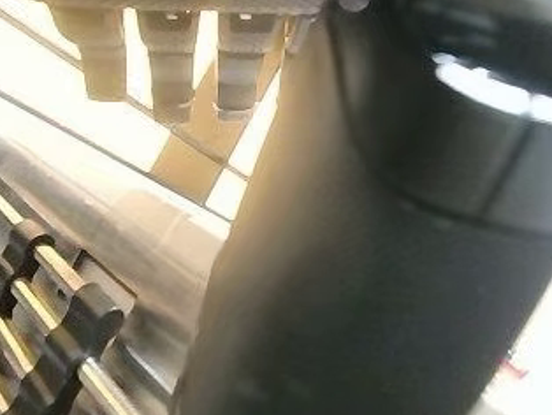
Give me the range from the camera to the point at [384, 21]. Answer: Roughly 6.1 centimeters.
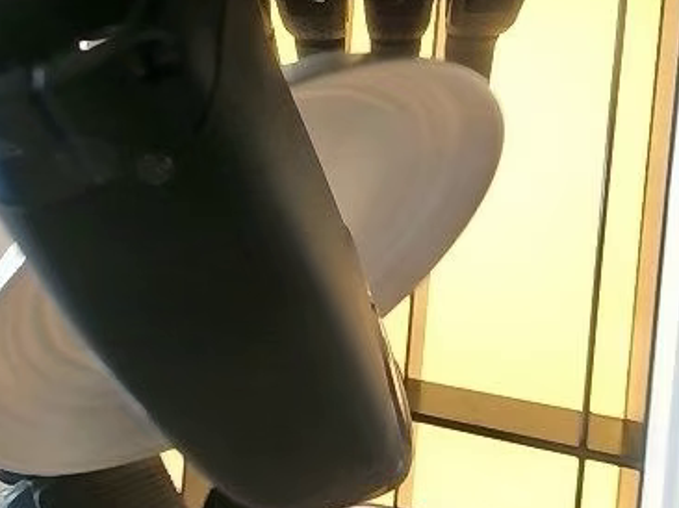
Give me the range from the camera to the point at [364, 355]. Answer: Roughly 8.3 centimeters.
